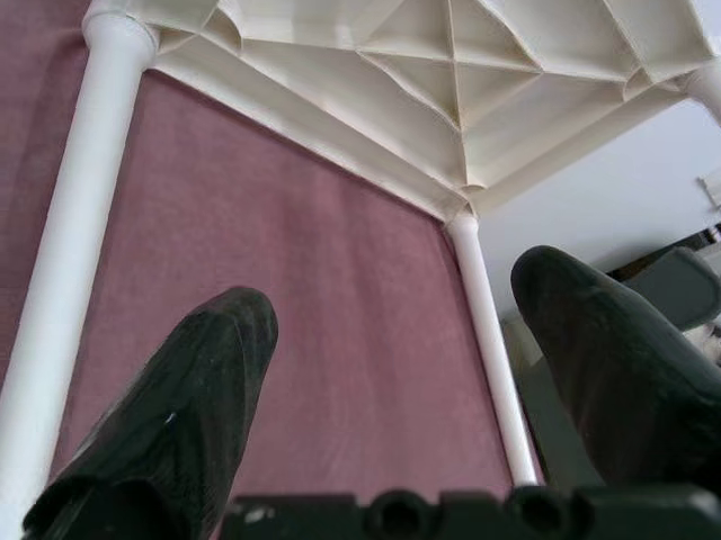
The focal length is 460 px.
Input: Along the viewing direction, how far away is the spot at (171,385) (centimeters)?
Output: 6.4 cm
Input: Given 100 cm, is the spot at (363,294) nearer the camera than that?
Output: Yes
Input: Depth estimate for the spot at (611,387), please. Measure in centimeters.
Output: 6.8 cm
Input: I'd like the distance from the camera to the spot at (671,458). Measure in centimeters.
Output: 6.3 cm
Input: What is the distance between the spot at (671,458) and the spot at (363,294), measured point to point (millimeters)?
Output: 467 mm
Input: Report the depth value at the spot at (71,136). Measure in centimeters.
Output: 30.3 cm
